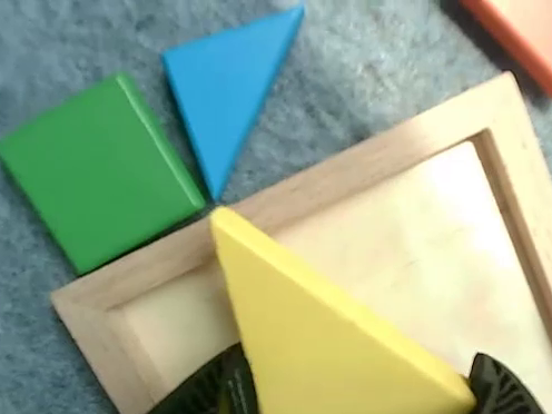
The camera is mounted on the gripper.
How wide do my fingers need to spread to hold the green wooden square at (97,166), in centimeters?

Approx. 3.4 centimeters

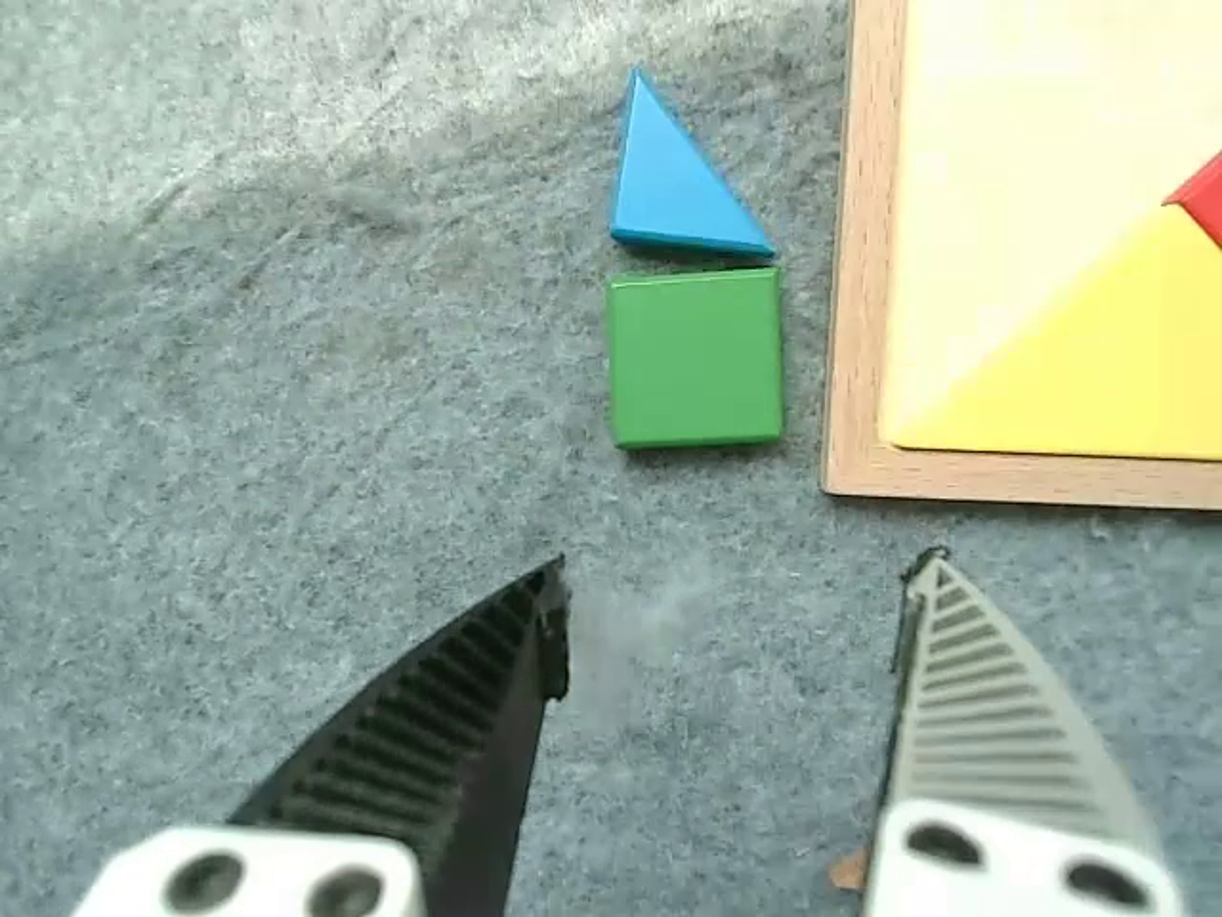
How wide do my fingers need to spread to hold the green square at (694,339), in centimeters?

Approx. 3.5 centimeters

